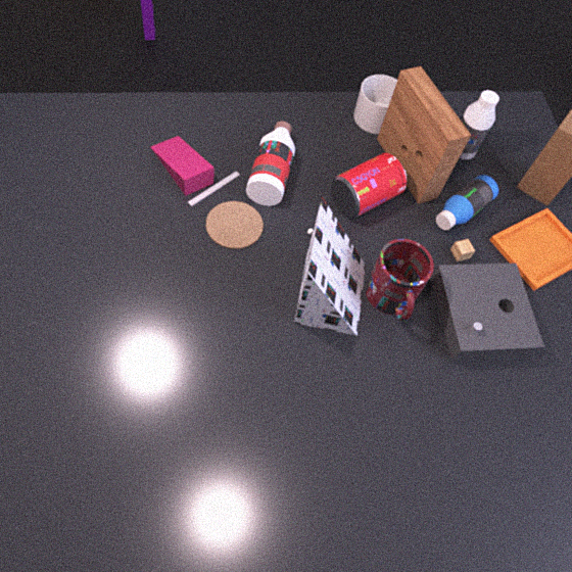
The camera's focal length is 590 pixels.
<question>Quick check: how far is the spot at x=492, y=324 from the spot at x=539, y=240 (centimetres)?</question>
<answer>23.0</answer>
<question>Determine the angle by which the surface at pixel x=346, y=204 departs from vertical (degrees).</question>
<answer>0</answer>
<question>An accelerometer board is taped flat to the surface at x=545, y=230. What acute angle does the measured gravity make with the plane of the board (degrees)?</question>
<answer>90</answer>
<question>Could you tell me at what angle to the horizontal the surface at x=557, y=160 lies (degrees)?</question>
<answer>90</answer>
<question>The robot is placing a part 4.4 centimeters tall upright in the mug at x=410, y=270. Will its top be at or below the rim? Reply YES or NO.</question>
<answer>YES</answer>
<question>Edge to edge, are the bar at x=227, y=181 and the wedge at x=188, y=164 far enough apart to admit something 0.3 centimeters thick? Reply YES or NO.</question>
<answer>YES</answer>
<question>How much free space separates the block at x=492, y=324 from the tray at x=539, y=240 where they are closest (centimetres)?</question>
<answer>2.2</answer>
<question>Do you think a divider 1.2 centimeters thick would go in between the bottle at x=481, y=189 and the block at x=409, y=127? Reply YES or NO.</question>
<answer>YES</answer>
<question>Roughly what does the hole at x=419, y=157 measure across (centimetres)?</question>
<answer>2.4</answer>
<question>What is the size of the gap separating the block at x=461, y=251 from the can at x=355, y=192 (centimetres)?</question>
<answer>12.3</answer>
